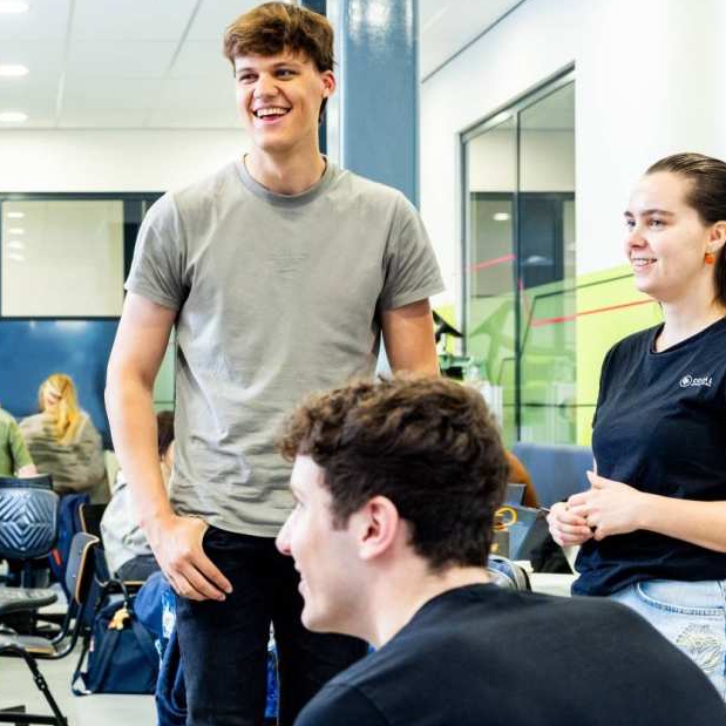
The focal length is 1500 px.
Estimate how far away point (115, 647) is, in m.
5.043
